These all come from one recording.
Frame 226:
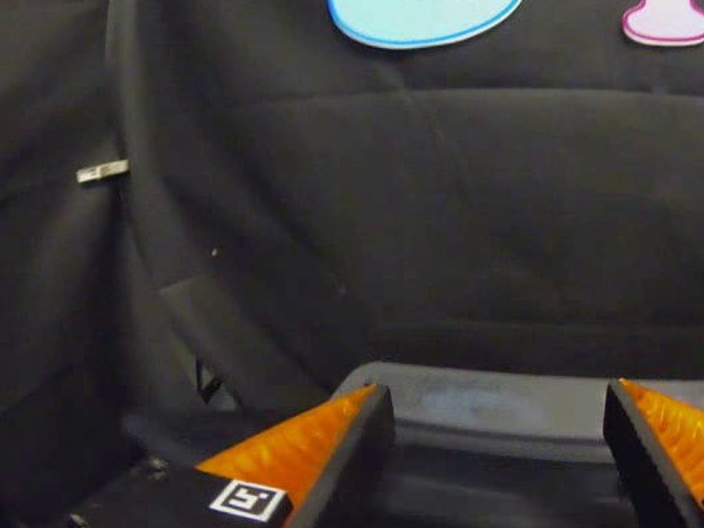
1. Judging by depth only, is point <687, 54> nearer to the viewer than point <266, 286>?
Yes
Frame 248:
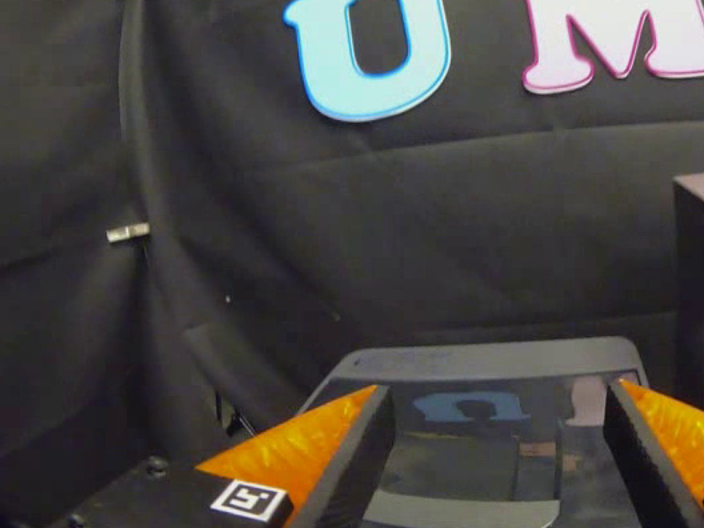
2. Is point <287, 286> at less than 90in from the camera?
Yes
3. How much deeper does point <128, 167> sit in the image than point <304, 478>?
36.5in
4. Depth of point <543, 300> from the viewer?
28.4in
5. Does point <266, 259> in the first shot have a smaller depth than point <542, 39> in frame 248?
No
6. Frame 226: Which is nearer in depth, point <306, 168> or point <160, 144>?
Point <306, 168>
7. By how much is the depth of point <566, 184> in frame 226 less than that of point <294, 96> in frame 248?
11.4in
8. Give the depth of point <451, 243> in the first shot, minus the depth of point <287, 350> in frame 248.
-16.4in
